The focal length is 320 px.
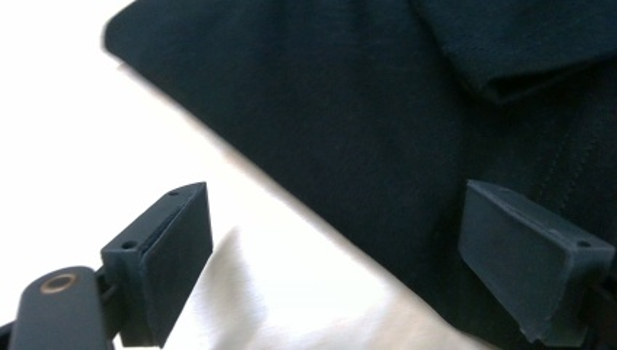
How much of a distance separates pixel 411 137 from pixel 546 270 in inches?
2.66

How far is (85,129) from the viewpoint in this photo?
14.5 centimetres

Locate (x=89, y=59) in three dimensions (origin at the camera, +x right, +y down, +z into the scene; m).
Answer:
(-0.116, -0.061, 0.165)

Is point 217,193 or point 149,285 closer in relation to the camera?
point 149,285

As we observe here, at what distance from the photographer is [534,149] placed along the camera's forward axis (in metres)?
0.115

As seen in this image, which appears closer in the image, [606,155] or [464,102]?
[606,155]

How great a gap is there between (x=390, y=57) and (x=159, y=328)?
13.7cm

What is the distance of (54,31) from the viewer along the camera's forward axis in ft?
0.579

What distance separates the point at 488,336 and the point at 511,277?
30 millimetres

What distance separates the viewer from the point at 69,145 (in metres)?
0.140

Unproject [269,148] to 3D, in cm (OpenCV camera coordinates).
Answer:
(-1.6, -1.1, 12.8)

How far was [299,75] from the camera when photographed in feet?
0.476

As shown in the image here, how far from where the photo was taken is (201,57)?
0.159 metres

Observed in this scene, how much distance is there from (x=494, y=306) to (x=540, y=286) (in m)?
0.033

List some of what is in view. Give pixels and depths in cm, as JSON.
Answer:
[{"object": "dark cloth", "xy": [379, 131], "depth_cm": 12.6}]

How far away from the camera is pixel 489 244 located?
83 millimetres

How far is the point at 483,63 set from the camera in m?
0.125

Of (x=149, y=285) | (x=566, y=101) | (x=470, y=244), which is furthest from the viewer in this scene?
(x=566, y=101)
